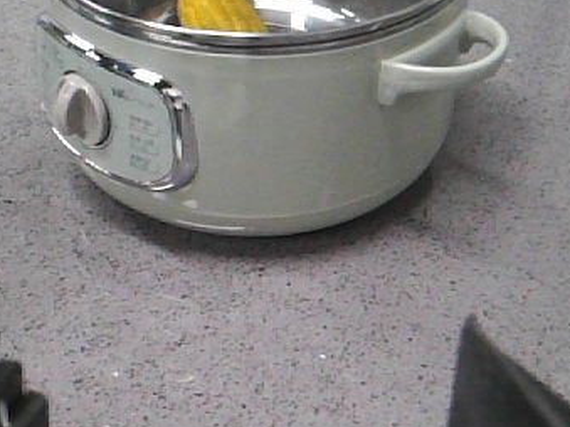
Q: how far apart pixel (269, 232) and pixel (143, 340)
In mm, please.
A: ~88 millimeters
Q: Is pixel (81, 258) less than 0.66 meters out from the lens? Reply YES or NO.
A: YES
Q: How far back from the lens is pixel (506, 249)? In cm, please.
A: ~47.7 centimeters
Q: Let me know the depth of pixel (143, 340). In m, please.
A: ~0.416 meters
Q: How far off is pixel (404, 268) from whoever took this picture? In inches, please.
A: ~18.2 inches
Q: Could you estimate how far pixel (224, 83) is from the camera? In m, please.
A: ~0.378 meters
